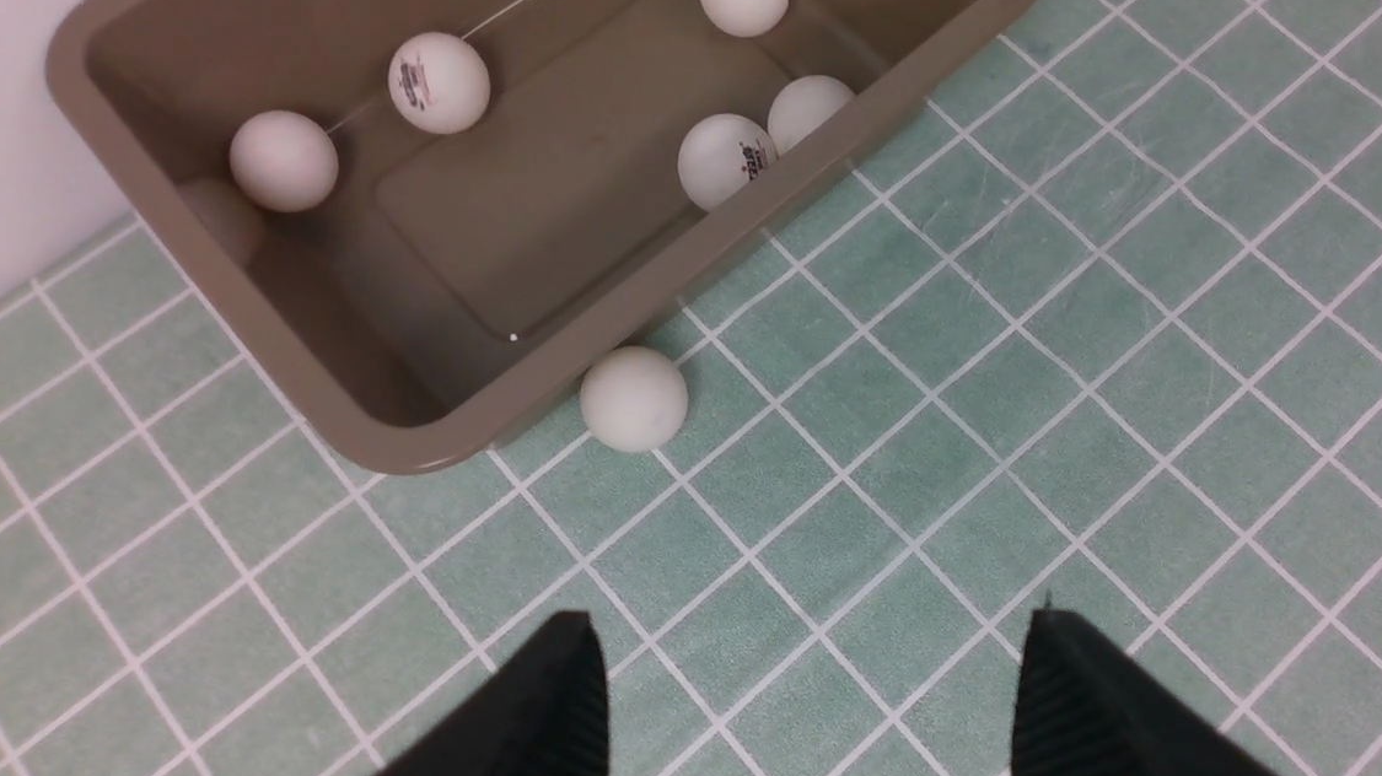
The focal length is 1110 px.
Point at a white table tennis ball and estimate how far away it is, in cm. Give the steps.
Location: (283, 149)
Endpoints: (284, 111), (284, 211)
Apparent size = 211 - 111 = 100 px
Physical size ≈ 4.0 cm
Distance from the camera = focal length · physical size / apparent size = 1110 · 4.0 / 100 = 44.4 cm
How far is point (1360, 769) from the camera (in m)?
0.382
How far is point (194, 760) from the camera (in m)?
0.381
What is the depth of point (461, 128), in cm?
47.7
